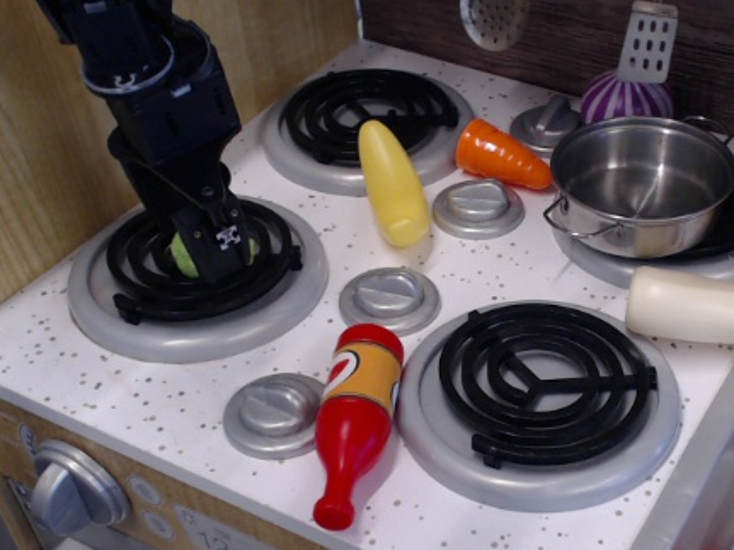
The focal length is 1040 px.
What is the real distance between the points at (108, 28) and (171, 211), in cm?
13.4
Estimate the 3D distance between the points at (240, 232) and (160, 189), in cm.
6.9
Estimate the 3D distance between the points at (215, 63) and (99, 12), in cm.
5.5
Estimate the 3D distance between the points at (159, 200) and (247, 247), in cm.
6.7
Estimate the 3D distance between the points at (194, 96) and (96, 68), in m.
0.043
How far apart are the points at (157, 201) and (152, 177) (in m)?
0.013
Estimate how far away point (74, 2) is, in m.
0.410
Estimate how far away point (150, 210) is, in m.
0.533
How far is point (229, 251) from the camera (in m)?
0.506
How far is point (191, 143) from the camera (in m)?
0.474
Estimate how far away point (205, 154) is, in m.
0.473
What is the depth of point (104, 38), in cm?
42.2
